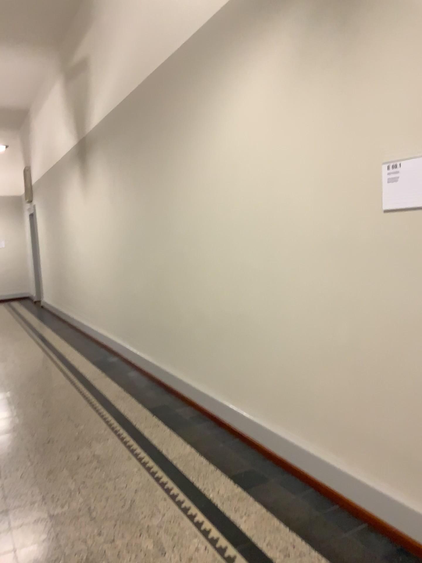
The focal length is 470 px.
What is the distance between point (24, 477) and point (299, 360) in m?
1.93

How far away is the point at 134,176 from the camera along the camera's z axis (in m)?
4.93

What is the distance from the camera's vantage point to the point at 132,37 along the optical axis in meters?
4.68

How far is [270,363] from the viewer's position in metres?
2.99

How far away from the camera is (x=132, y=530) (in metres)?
2.40

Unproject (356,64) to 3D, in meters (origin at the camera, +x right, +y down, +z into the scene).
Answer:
(0.68, -0.98, 2.17)

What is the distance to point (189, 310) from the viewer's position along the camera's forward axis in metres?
3.96

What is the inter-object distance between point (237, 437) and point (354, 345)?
4.73 ft

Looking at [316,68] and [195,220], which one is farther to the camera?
[195,220]

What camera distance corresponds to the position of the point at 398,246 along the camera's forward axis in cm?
204

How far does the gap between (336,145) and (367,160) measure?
22cm

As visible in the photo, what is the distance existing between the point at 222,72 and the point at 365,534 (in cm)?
290

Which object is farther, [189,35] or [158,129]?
[158,129]

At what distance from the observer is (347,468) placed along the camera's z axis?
7.91 feet

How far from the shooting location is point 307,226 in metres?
2.57

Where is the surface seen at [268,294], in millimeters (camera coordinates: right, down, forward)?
(368, 123, 2953)

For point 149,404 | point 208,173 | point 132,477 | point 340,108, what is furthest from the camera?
point 149,404

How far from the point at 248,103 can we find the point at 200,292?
4.92ft

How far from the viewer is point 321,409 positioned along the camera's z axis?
2.59 m

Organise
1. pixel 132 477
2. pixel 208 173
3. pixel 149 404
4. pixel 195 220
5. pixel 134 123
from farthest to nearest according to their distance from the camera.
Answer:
pixel 134 123, pixel 149 404, pixel 195 220, pixel 208 173, pixel 132 477

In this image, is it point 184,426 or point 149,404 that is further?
point 149,404

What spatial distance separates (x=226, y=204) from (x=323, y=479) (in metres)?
1.86

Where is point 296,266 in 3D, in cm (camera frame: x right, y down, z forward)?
(50, -5, 268)
